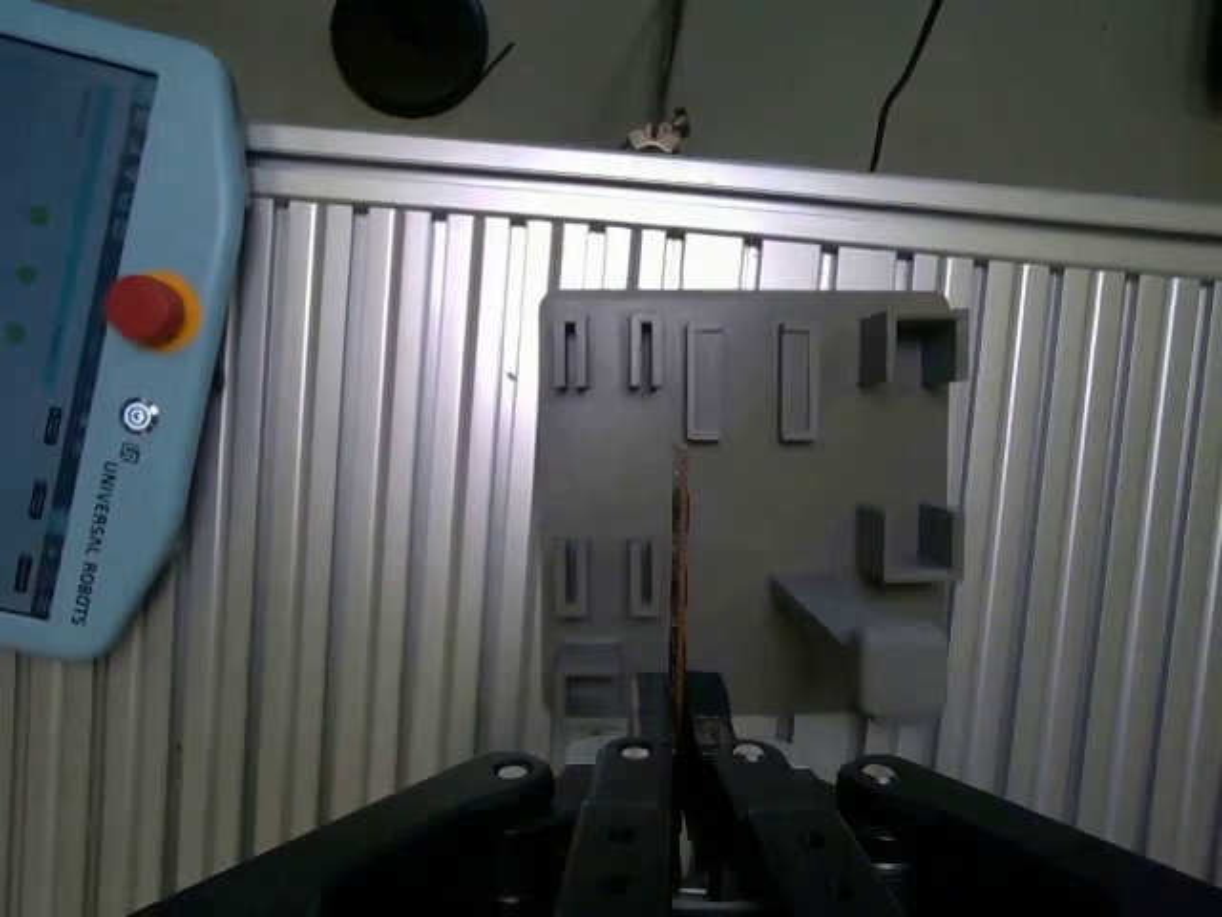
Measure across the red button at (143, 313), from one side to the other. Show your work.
Physical size ≈ 2.7 cm
Opposite edges: (128, 336), (163, 284)
Apparent size = √((163 − 128)² + (336 − 284)²) = 63 px
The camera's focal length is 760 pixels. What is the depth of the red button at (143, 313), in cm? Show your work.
Distance from the camera = focal length × physical size / apparent size = 760 × 2.7 / 63 = 32.6 cm
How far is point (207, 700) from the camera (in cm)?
38.6
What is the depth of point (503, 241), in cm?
37.9
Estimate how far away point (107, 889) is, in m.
0.393
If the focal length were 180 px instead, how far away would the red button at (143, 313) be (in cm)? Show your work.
Distance from the camera = focal length × physical size / apparent size = 180 × 2.7 / 63 = 7.7 cm
